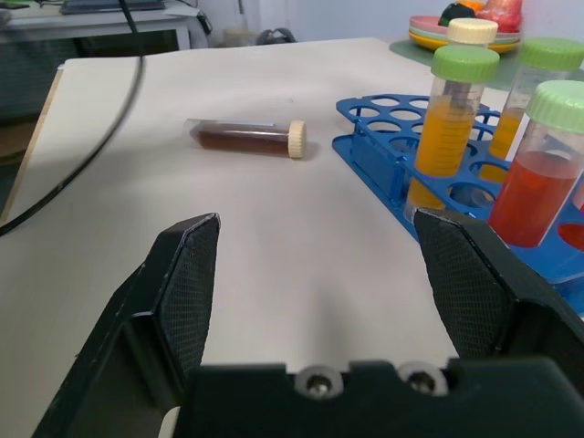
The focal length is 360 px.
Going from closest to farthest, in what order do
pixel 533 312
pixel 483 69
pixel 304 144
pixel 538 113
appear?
1. pixel 533 312
2. pixel 538 113
3. pixel 483 69
4. pixel 304 144

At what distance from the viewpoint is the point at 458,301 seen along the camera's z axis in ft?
0.26

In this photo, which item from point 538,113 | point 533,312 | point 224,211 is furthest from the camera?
point 224,211

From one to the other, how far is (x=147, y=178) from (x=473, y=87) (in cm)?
25.3

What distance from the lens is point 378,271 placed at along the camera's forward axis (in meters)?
0.22

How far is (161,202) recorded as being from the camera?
0.28m

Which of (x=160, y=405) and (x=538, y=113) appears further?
(x=538, y=113)

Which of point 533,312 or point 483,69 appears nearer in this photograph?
point 533,312

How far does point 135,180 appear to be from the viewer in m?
0.31

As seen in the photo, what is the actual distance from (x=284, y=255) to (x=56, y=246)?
15.5cm

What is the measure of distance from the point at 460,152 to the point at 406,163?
0.03 m

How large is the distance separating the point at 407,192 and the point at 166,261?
23.4cm

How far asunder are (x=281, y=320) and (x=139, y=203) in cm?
15.6

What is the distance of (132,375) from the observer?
60 millimetres

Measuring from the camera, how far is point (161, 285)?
0.213ft

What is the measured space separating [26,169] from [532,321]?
0.39 metres

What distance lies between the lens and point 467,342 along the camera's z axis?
0.07 m

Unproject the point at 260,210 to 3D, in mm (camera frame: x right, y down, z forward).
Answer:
(-21, -6, 273)

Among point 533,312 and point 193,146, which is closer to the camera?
point 533,312

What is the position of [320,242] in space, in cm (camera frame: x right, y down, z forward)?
(2.2, 1.6, 24.4)

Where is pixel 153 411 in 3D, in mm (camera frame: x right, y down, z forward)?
(-25, 36, 66)

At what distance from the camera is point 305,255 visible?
0.766 feet

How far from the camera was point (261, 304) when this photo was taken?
0.20 m
